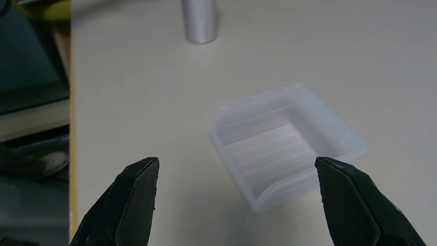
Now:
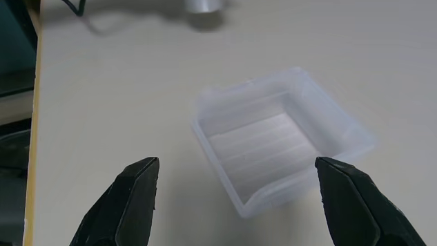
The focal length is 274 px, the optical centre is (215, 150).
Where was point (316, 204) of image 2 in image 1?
[320, 202]
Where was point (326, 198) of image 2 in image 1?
on the gripper
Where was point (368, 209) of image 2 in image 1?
on the gripper
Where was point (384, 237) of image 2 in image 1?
on the gripper
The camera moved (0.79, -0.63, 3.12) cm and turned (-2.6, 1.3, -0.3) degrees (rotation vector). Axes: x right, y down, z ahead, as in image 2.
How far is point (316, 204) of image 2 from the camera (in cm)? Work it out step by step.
Same point in image 1: (320, 202)
Lens distortion: small
Without the rotation = (320, 202) rotated by (2.6, -1.3, 0.3) degrees = (312, 189)
Disparity in y = 189 − 204 = -15 px
Pixels from centre = 189 − 150 = 39 px
Depth = (focal length × move down − pixels from centre × move ahead) ÷ disparity = (274 × (-0.63) − 39 × 3.12) ÷ (-15) = (-172.62 − 121.68) ÷ (-15) = -294.3 ÷ (-15) = 19.6 cm
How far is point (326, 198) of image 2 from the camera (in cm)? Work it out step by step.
Same point in image 1: it moves with the camera, so can't triangulate
Estimated depth ≈ 11.2 cm
